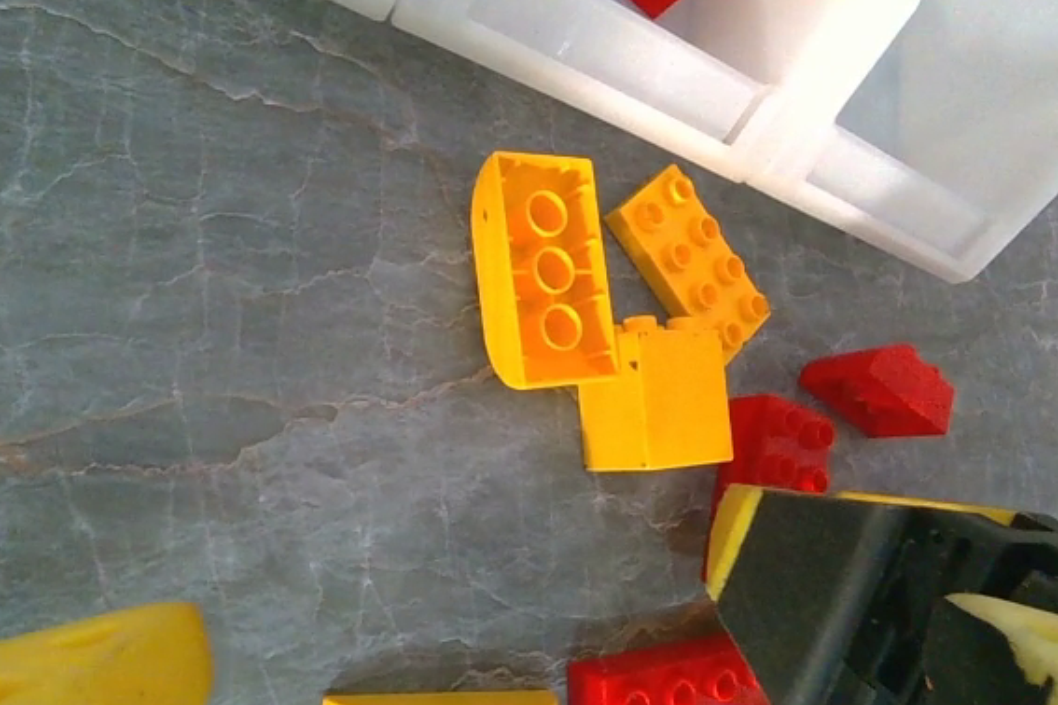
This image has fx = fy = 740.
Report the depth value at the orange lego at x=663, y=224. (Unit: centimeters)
about 23.4 cm
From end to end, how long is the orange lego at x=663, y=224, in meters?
about 0.061 m
